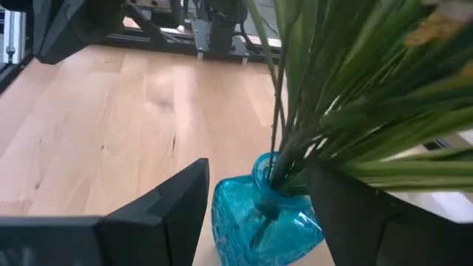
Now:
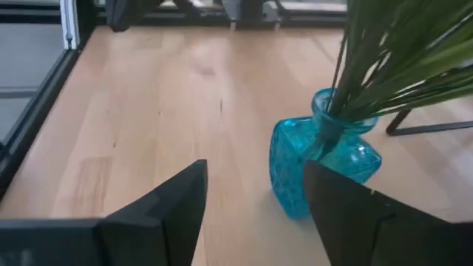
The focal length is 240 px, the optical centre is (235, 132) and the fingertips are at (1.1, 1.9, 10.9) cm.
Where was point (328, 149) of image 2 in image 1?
[269, 222]
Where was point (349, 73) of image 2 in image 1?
[291, 137]
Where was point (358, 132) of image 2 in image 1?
[296, 209]
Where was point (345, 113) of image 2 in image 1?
[286, 186]
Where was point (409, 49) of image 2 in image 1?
[347, 138]
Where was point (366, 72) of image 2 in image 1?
[307, 148]
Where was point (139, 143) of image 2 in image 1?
[70, 183]
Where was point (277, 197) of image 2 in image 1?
[219, 256]
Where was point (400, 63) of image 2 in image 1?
[338, 148]
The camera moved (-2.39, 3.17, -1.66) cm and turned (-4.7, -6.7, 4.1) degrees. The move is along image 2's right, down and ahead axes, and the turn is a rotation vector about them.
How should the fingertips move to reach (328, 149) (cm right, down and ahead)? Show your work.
Same point in image 1: (269, 222)
Lens distortion: small
Corrected for the turn = (269, 222) rotated by (4.7, 6.7, -4.1) degrees = (303, 198)
Parallax in y = 198 - 149 = 49 px
Pixels from centre = 198 - 132 = 66 px
Depth = (focal length * move down - pixels from centre * move ahead) / parallax = (240 * 3.17 - 66 * (-1.66)) / 49 = (760.8 - (-109.56)) / 49 = 870.36 / 49 = 17.8 cm
Right of the camera = (x - centre x) * depth / focal length = (328 - 235) * 17.8 / 240 = 6.9 cm
Down from the camera = (y - centre y) * depth / focal length = (149 - 132) * 17.8 / 240 = 1.3 cm
From the fingertips = (right, down, depth) - fingertips = (6.9, 1.3, 17.8) - (1.1, 1.9, 10.9) = (5.8, -0.6, 6.9) cm
Between the fingers? no
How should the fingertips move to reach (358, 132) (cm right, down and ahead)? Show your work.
Same point in image 1: (296, 209)
Lens distortion: small
Corrected for the turn = (296, 209) rotated by (4.7, 6.7, -4.1) degrees = (330, 185)
Parallax in y = 185 - 132 = 53 px
Pixels from centre = 185 - 132 = 53 px
Depth = (focal length * move down - pixels from centre * move ahead) / parallax = (240 * 3.17 - 53 * (-1.66)) / 53 = (760.8 - (-87.98)) / 53 = 848.78 / 53 = 16.0 cm
Right of the camera = (x - centre x) * depth / focal length = (358 - 235) * 16.0 / 240 = 8.2 cm
Down from the camera = (y - centre y) * depth / focal length = (132 - 132) * 16.0 / 240 = 0.0 cm
From the fingertips = (right, down, depth) - fingertips = (8.2, 0.0, 16.0) - (1.1, 1.9, 10.9) = (7.1, -1.9, 5.1) cm
Between the fingers? no
